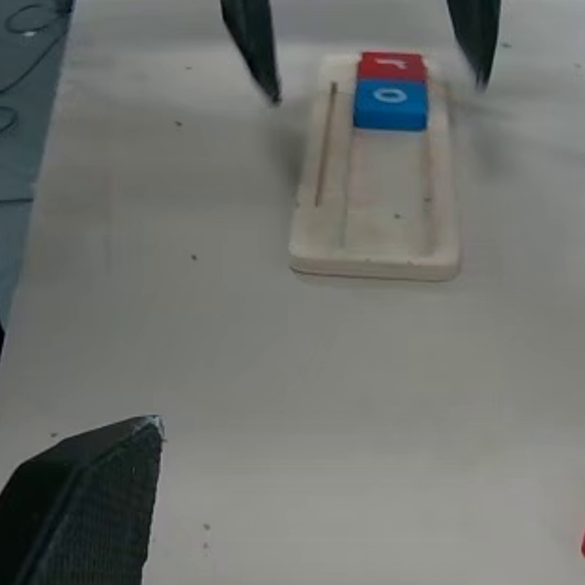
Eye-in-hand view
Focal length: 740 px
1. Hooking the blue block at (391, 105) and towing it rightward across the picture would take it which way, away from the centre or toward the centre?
away from the centre
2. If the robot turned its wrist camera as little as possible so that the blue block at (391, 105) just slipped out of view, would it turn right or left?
left
